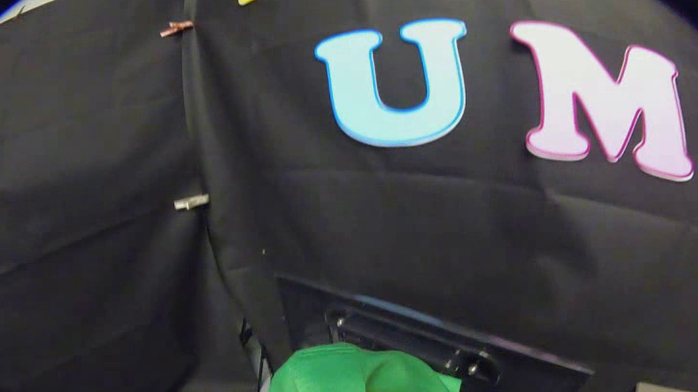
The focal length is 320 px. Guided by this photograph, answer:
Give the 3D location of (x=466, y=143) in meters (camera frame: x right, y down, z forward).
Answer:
(0.215, -0.123, 0.559)

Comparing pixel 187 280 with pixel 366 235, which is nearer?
pixel 366 235

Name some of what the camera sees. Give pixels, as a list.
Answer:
- long black handle [407,340]
- green garment [385,381]

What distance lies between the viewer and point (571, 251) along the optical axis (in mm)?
488

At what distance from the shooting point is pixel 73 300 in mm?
546

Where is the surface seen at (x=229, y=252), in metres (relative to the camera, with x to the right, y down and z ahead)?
(-0.366, 0.187, 0.906)

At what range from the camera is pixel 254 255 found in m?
0.894

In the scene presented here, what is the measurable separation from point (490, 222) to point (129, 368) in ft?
3.479

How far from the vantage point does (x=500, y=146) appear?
0.528 meters

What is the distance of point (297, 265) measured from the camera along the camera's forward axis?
2.739ft

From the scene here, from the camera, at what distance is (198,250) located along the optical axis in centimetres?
90.2

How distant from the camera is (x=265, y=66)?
2.380 feet

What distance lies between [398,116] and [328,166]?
206 mm

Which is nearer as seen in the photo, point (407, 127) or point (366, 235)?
point (407, 127)

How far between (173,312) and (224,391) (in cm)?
34.0

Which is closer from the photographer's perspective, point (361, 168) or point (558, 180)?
point (558, 180)

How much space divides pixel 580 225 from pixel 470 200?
0.226 meters

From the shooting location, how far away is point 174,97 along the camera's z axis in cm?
83.3
